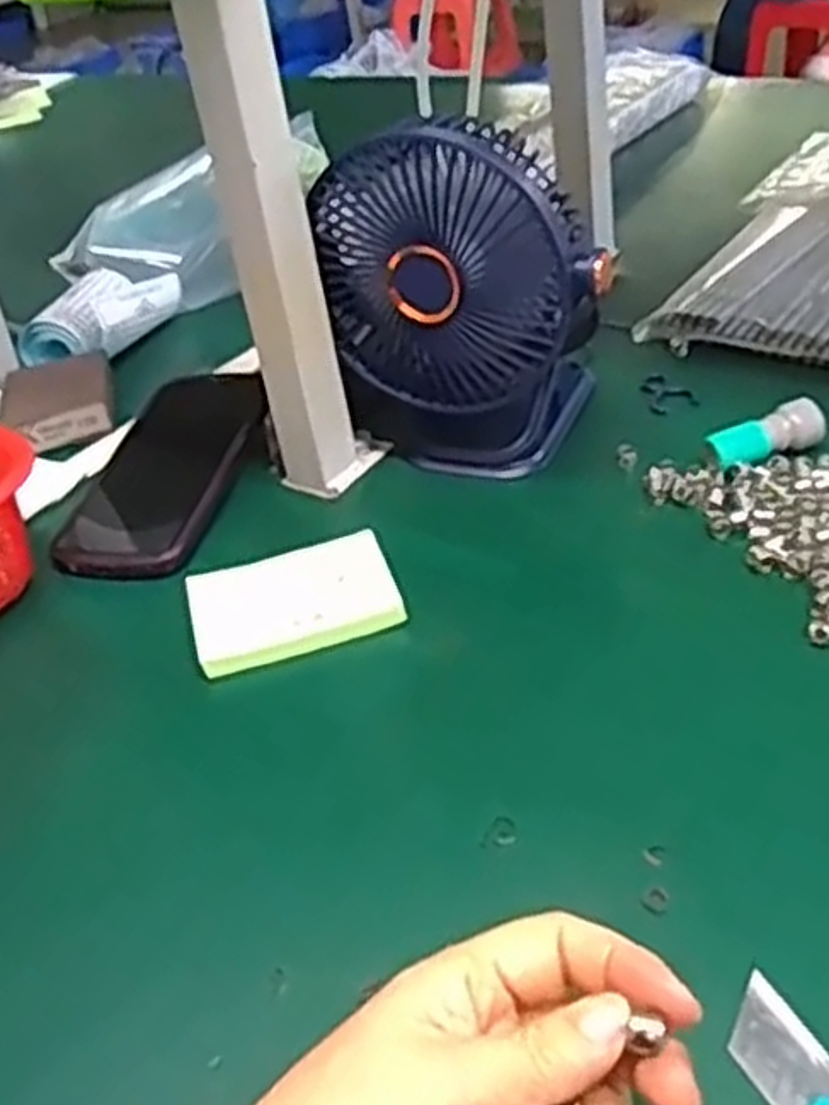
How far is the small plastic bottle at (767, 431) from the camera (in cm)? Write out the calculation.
Endpoints: (716, 461), (824, 414)
True size ≈ 6.1 cm
Size in the image = sqrt((824 - 716)^2 + (461 - 414)^2) = 118 px
Focal length ≈ 1160 px
Distance from the camera = focal length * true size / size in the image = 1160 * 6.1 / 118 = 60.0 cm
